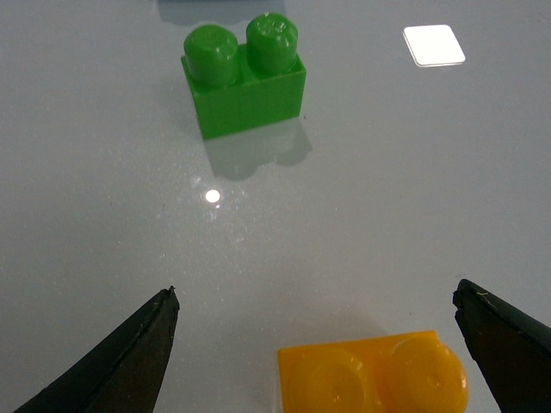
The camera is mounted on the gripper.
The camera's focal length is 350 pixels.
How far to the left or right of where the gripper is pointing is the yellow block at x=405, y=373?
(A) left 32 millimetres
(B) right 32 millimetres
B
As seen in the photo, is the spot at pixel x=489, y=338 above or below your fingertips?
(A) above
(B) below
B
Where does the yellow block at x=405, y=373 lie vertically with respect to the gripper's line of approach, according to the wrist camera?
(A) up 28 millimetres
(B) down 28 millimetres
B
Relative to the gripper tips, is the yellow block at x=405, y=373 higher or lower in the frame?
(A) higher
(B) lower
B
